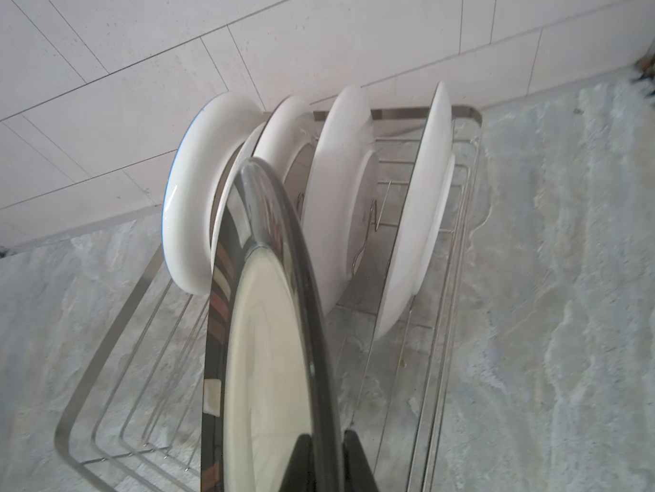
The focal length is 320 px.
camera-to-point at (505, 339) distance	0.315 metres.
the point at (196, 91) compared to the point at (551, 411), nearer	The point at (551, 411).
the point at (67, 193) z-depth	0.582 metres.
